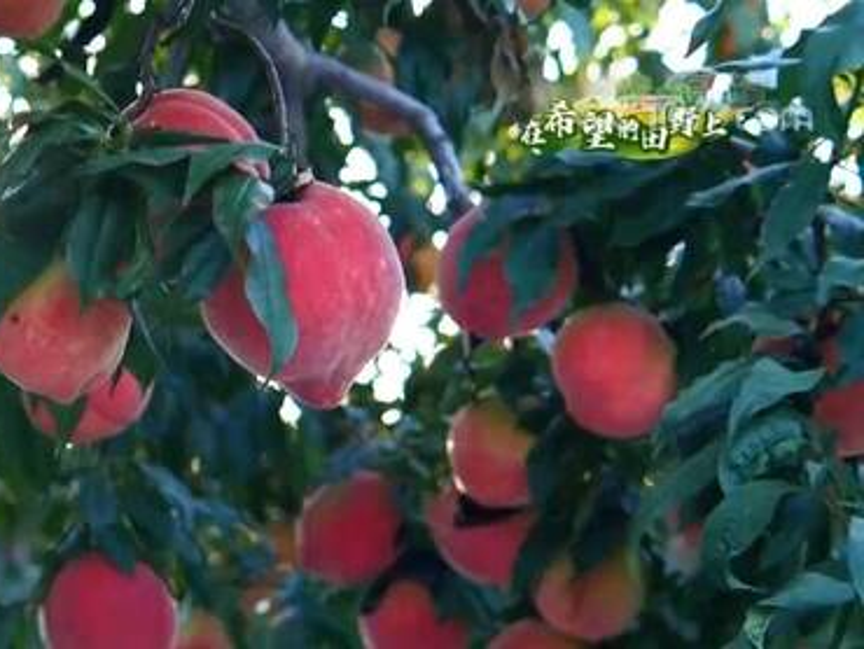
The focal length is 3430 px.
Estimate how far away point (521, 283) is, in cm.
183.7
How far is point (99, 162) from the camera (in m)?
1.367
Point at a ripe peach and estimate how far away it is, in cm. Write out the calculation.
Pixel: (318, 295)
Opposite edges: (281, 384), (356, 201)
Size in pixels = √((356 − 281)² + (384 − 201)²) = 198 px
Physical size ≈ 8.0 cm
Distance = focal length × physical size ÷ size in pixels = 3430 × 8.0 ÷ 198 = 138.6 cm
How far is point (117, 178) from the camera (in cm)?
138.0
